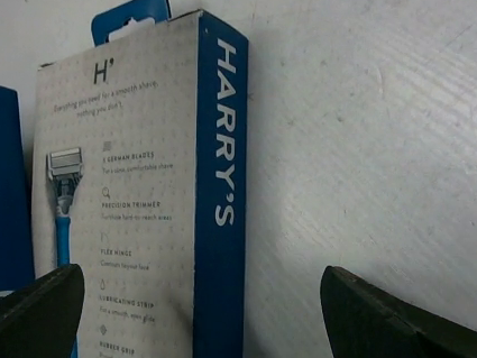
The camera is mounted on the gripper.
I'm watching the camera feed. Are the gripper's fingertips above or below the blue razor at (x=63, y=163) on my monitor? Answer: below
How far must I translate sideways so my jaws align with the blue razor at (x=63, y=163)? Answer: 6.3 cm left
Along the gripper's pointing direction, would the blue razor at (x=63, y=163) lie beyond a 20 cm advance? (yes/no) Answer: no
